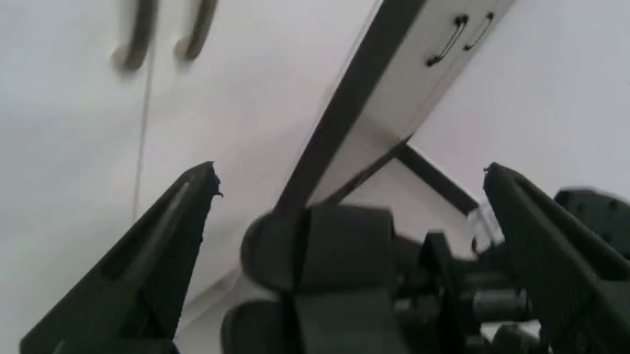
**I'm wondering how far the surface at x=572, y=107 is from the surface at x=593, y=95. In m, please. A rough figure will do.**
0.06 m

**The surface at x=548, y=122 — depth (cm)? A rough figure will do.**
111 cm

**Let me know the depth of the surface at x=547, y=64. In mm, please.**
1054 mm

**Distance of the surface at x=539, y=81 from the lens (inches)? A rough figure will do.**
43 in

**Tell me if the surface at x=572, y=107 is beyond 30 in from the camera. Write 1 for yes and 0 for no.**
1

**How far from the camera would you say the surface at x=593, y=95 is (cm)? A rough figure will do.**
101 cm

